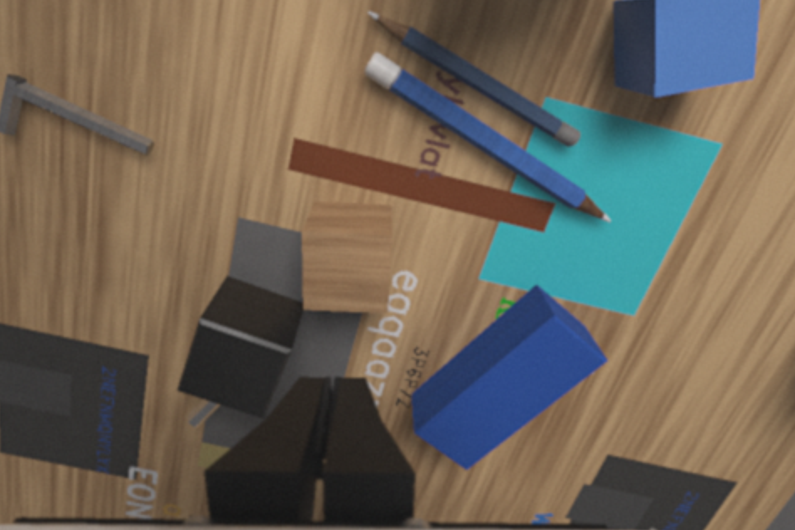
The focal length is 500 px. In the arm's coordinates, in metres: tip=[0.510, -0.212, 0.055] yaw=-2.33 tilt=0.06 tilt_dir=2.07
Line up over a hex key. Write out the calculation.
Hex key: at (62, 109)
Going straight down, the gripper lands at: (349, 275)
Offset right in the image ≈ -0.112 m
Offset up in the image ≈ 0.055 m
Image right, in the arm's axes = (cos(yaw), sin(yaw)) = (cos(-2.33), sin(-2.33)) = (-0.688, -0.725)
Image up, in the arm's axes = (-sin(yaw), cos(yaw)) = (0.725, -0.688)
Move = offset right · image right + offset up · image up = -0.112 · (-0.688, -0.725) + 0.055 · (0.725, -0.688) = (0.117, 0.043) m
New position = tip + move = (0.510, -0.212) + (0.117, 0.043) = (0.627, -0.169) m
Distance to move = √(0.117² + 0.043²) = 0.125 m
Lined up before the move (within 0.02 m)? 0.125 ≥ 0.02, so no
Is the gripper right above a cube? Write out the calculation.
Cube: at (348, 257)
Going straight down, the gripper lands at: (349, 275)
Offset right in the image ≈ -0.001 m
Offset up in the image ≈ 0.006 m
Image right, in the arm's axes = (cos(yaw), sin(yaw)) = (cos(-2.33), sin(-2.33)) = (-0.688, -0.725)
Image up, in the arm's axes = (-sin(yaw), cos(yaw)) = (0.725, -0.688)
Move = offset right · image right + offset up · image up = -0.001 · (-0.688, -0.725) + 0.006 · (0.725, -0.688) = (0.005, -0.003) m
New position = tip + move = (0.510, -0.212) + (0.005, -0.003) = (0.515, -0.215) m
Distance to move = √(0.005² + (-0.003)²) = 0.006 m
Lined up (within 0.02 m)? 0.006 < 0.02, so yes
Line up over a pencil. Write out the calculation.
Pencil: at (480, 135)
Going straight down, the gripper lands at: (349, 275)
Offset right in the image ≈ 0.049 m
Offset up in the image ≈ 0.048 m
Image right, in the arm's axes = (cos(yaw), sin(yaw)) = (cos(-2.33), sin(-2.33)) = (-0.688, -0.725)
Image up, in the arm's axes = (-sin(yaw), cos(yaw)) = (0.725, -0.688)
Move = offset right · image right + offset up · image up = 0.049 · (-0.688, -0.725) + 0.048 · (0.725, -0.688) = (0.001, -0.069) m
New position = tip + move = (0.510, -0.212) + (0.001, -0.069) = (0.511, -0.281) m
Distance to move = √(0.001² + (-0.069)²) = 0.069 m
Lined up before the move (within 0.02 m)? 0.069 ≥ 0.02, so no
